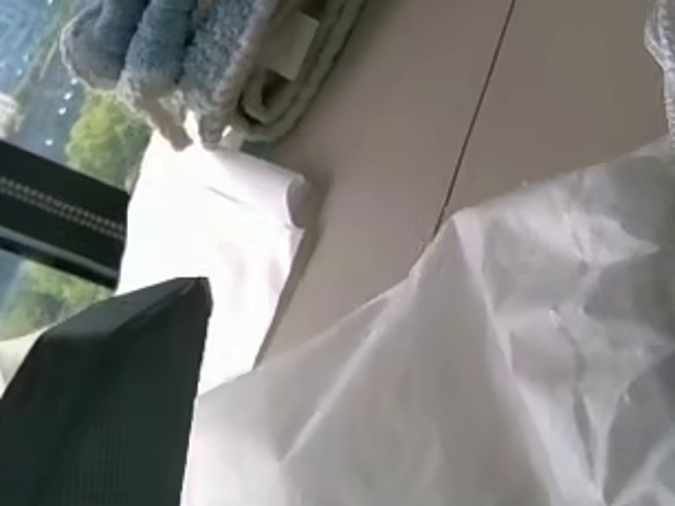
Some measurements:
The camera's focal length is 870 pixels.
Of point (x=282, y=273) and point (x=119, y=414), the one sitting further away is point (x=282, y=273).
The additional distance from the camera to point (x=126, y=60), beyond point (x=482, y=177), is 158 mm.
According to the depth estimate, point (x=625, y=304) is 102 mm from the camera.
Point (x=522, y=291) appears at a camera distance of 117 mm.
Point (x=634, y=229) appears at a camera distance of 106 mm.
